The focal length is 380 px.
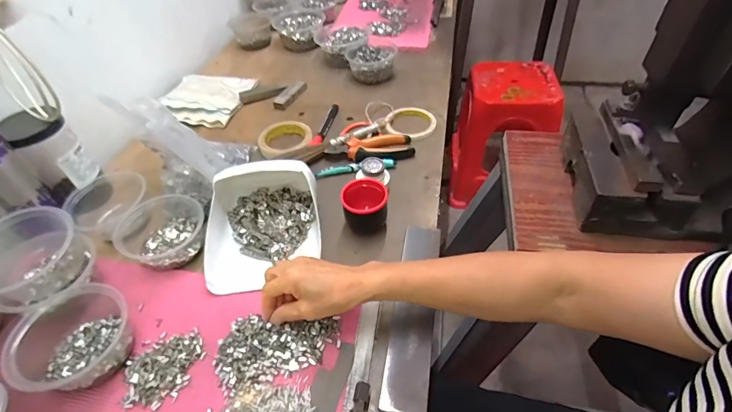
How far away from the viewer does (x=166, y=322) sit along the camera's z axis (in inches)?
18.50

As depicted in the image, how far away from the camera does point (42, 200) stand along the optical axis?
0.541m

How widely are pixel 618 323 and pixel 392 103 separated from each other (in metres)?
0.575

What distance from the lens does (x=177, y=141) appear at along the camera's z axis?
521 millimetres

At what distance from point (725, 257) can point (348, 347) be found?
1.135 ft

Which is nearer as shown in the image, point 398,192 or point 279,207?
point 279,207

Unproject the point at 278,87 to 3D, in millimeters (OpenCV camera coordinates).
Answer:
(-191, -259, 836)

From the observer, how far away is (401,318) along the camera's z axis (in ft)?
1.532

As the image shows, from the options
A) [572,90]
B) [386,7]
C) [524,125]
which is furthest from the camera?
[572,90]

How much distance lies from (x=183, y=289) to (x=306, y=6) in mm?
845

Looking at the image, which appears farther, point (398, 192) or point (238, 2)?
point (238, 2)

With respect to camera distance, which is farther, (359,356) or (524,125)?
(524,125)

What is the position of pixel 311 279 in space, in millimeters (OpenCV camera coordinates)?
(-58, 78, 409)

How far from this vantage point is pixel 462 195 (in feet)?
4.784

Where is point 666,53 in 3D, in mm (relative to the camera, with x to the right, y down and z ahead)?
(421, -214, 538)

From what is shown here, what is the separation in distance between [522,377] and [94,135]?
118.6 cm

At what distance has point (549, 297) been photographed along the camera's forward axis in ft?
1.253

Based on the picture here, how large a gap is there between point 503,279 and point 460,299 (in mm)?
48

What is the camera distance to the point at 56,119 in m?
0.546

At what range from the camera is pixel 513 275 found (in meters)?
0.388

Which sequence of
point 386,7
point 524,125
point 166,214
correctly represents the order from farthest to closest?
1. point 524,125
2. point 386,7
3. point 166,214

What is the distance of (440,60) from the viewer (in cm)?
88.9

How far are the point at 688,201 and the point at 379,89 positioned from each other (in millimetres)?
569
